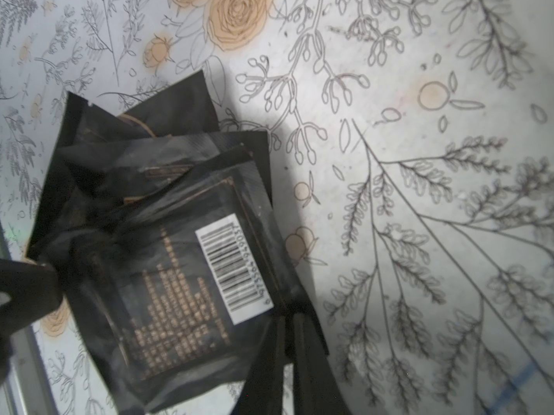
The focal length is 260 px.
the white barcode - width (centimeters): 1.6
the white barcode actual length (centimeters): 3.5
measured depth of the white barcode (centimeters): 9.3
